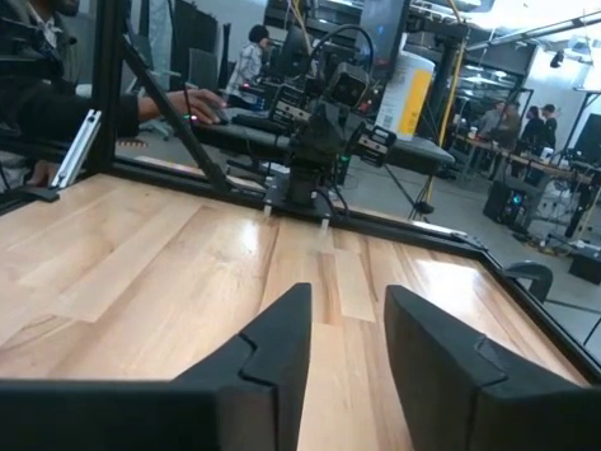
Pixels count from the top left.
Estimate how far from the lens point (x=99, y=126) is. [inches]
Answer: Looks like 28.1 inches.
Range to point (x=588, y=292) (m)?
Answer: That's 3.289 metres.
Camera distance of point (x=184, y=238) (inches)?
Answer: Somewhere near 22.6 inches.
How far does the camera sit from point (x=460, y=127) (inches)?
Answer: The depth is 206.1 inches.
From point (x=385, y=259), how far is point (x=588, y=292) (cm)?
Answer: 348.5 centimetres
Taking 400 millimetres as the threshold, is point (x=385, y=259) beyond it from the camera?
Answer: Yes
